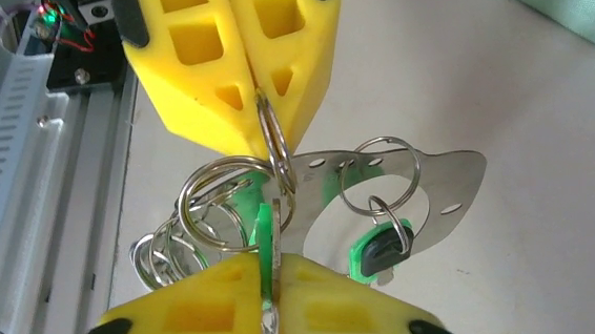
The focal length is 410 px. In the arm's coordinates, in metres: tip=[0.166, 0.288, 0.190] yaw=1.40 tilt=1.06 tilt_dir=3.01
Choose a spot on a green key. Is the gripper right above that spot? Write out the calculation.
Green key: at (265, 236)
Going straight down, the gripper lands at: (270, 274)
Gap right in the image ≈ 0.000 m
Gap up in the image ≈ 0.005 m
Image right, in the arm's axes = (cos(yaw), sin(yaw)) = (cos(1.40), sin(1.40)) = (0.170, 0.985)
Image up, in the arm's axes = (-sin(yaw), cos(yaw)) = (-0.985, 0.170)
Move = gap right × image right + gap up × image up = 0.000 × (0.170, 0.985) + 0.005 × (-0.985, 0.170) = (-0.005, 0.001) m
New position = tip + move = (0.166, 0.288) + (-0.005, 0.001) = (0.161, 0.289) m
Distance to move = √((-0.005)² + 0.001²) = 0.005 m
Lined up (within 0.02 m)? 0.005 < 0.02, so yes
